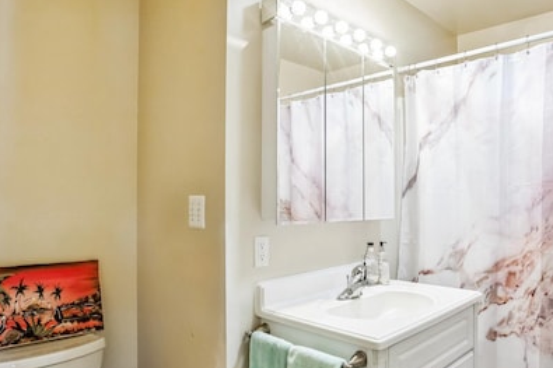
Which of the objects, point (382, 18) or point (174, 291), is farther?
point (382, 18)

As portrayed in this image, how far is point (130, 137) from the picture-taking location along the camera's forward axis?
2.03 meters

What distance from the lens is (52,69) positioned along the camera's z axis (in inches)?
72.6

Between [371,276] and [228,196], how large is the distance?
2.73ft

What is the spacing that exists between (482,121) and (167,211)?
1541 millimetres

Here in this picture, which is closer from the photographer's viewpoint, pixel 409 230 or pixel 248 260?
pixel 248 260

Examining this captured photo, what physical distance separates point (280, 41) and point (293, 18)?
0.37 feet

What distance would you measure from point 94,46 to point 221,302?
50.7 inches

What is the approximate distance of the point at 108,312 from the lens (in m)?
1.94

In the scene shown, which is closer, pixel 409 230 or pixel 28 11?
pixel 28 11

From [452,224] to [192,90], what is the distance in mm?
1394

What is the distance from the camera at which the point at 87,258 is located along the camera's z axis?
1895mm

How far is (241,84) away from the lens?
1.55 m

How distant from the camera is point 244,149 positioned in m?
1.55

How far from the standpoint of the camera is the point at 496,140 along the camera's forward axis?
1.85 meters

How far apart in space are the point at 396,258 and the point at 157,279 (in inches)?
48.7

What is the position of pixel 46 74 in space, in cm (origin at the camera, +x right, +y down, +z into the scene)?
(-93, -45, 183)

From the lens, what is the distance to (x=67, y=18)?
1.88 m

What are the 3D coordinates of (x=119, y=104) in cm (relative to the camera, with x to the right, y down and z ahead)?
(-71, -37, 201)

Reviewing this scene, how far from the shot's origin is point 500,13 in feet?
7.55

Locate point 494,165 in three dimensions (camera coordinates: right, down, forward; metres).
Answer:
(1.06, -0.09, 1.84)
